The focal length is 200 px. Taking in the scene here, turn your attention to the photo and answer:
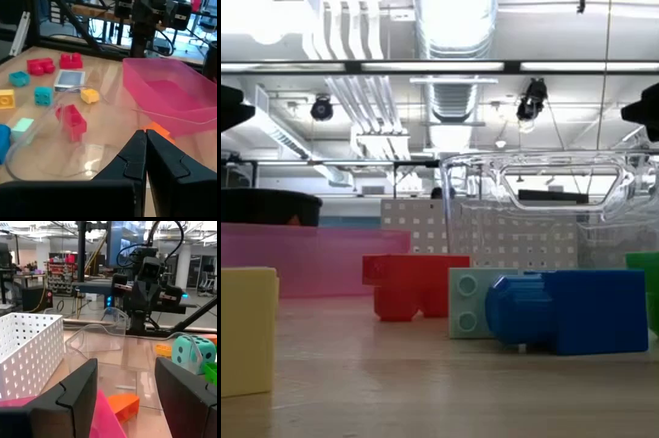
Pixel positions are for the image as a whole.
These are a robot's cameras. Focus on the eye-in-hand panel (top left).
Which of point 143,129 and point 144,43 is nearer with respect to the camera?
point 143,129

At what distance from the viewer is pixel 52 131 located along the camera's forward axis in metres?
0.36

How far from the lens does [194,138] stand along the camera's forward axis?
0.38m

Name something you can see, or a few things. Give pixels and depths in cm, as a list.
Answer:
- pink tray [179,97]: 52.0 cm

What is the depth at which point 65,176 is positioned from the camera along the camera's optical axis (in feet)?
0.93

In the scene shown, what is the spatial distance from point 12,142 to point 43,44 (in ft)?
1.58

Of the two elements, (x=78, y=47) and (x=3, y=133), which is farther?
(x=78, y=47)

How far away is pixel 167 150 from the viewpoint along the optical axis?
3.01 inches

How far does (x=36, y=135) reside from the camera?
34.7cm

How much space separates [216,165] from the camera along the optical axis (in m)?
0.32

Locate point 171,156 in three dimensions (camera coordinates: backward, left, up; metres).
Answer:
(-0.071, -0.024, -0.018)

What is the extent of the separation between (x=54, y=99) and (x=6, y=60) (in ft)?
0.83

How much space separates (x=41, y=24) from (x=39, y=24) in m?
0.02

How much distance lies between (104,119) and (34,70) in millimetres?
246

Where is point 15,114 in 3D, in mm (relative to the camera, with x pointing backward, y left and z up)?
(-388, 173, -11)

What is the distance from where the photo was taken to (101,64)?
65.1 cm

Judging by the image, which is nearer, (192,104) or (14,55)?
(192,104)

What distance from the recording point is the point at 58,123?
37.9cm
